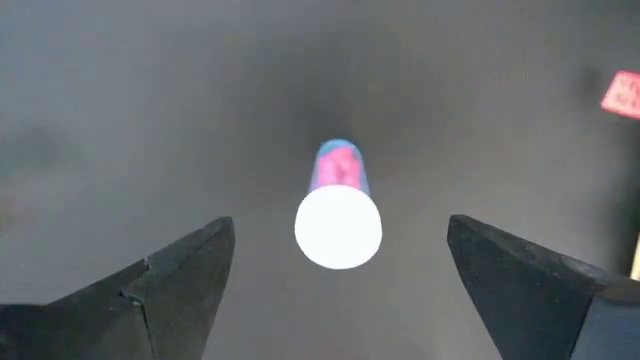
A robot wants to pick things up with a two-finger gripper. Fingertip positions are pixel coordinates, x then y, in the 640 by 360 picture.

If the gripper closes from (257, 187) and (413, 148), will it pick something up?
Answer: Yes

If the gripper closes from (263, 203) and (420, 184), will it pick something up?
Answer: Yes

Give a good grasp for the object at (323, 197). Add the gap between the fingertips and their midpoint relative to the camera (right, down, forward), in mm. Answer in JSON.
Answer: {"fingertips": [[274, 188], [404, 192]], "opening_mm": 49, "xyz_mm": [8, 5, 123]}

